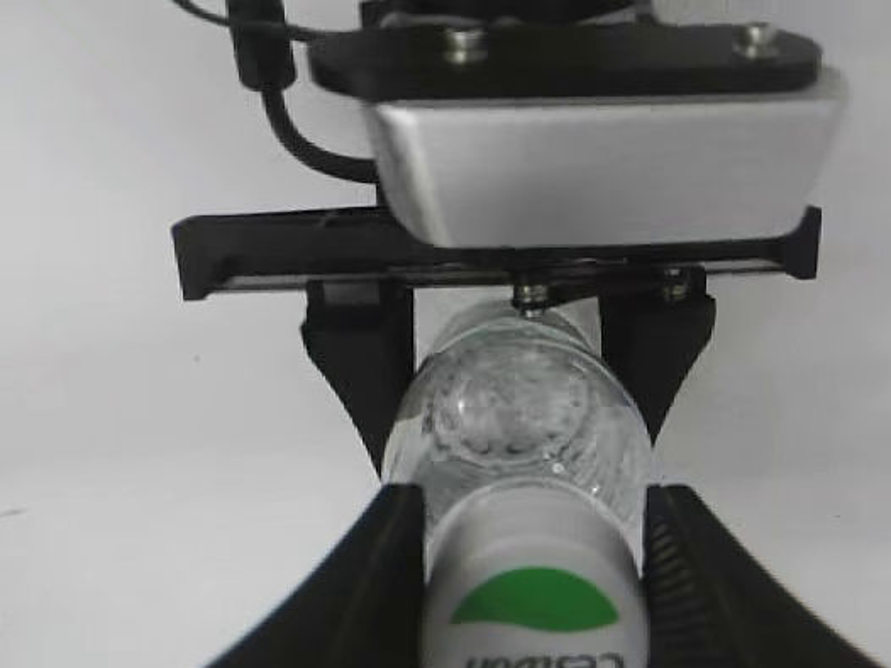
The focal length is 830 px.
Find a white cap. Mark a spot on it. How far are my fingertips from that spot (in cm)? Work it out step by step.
Where the fingertips would meet: at (538, 550), depth ≈ 12.1 cm
White cap: at (536, 653), depth ≈ 10.2 cm
Forward = object depth - fingertip depth = 10.2 - 12.1 = -1.9 cm
Right of the fingertips ≈ 0.0 cm
Down from the fingertips ≈ 0.9 cm
Straight-line distance = sqrt(forward^2 + right^2 + down^2) = sqrt((-1.9)^2 + 0.0^2 + 0.9^2) = 2.1 cm
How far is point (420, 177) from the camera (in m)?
0.12
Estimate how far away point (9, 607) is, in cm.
28.8
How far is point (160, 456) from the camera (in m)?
0.28
